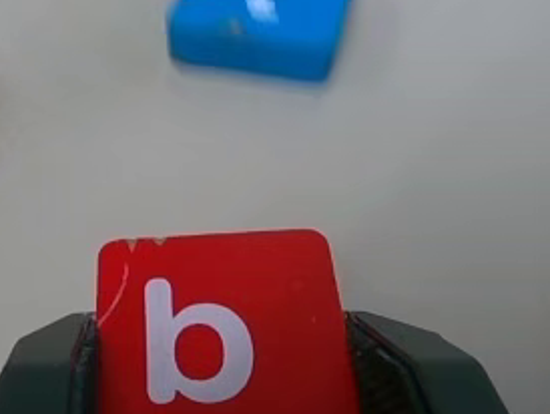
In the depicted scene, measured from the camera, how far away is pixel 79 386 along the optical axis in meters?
0.074

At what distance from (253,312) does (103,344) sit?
18 mm

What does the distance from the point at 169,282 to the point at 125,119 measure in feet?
0.161

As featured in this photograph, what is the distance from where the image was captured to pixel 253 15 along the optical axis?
14.4 cm

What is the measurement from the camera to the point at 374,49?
154 millimetres

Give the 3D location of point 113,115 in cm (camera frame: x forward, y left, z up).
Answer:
(13.8, 2.8, 1.6)

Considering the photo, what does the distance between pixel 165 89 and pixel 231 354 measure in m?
0.066

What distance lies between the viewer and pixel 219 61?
0.146 meters

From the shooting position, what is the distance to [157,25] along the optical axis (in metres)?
0.156

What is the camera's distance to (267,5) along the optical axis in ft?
0.479

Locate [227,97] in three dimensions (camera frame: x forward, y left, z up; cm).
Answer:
(14.3, 0.9, 1.9)

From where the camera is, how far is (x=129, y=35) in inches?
6.06

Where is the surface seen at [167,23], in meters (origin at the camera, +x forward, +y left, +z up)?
(0.144, 0.019, 0.033)

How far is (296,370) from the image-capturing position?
3.61 inches

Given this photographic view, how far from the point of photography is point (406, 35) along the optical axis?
0.157m

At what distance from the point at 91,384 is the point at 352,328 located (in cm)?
3.2
